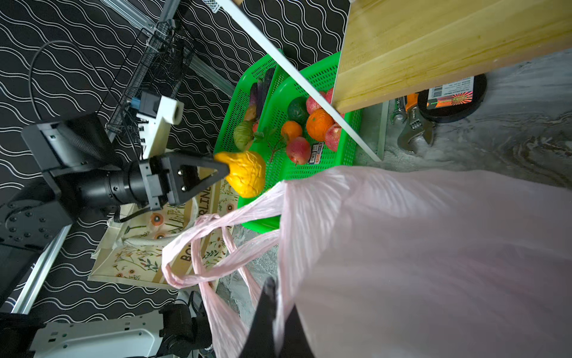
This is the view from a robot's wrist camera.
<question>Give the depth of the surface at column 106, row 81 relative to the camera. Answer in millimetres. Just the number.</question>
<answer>620</answer>
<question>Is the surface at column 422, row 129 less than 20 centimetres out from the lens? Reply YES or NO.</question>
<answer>NO</answer>
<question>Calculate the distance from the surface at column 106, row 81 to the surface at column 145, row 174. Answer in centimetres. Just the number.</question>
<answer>58.1</answer>
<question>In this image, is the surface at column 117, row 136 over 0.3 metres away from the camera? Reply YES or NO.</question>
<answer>YES</answer>
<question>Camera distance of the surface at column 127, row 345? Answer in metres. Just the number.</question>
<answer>0.384</answer>
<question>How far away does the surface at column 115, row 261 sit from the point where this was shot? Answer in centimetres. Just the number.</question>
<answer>43.4</answer>
